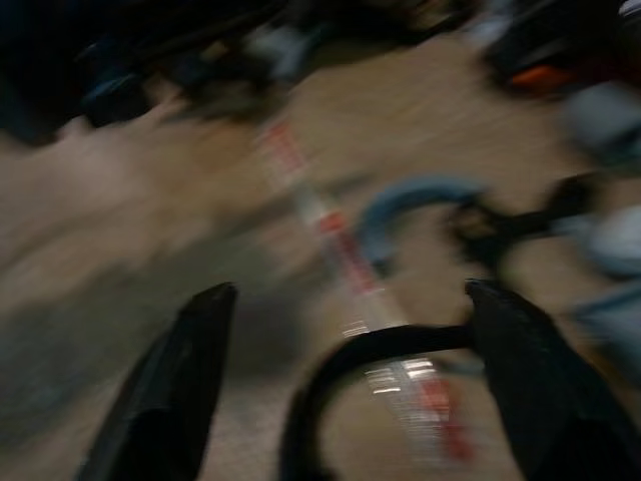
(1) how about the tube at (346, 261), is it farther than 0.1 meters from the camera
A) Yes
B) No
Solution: A
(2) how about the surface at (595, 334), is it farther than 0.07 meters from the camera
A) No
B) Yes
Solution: B
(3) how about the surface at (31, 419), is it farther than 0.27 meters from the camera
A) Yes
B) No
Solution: B
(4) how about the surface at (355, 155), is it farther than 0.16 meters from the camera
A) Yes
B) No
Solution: A
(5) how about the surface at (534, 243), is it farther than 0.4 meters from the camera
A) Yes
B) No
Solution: B
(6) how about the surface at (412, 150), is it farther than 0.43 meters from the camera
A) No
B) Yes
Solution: A
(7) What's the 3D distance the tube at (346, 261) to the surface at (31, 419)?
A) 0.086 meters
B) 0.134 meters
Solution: B
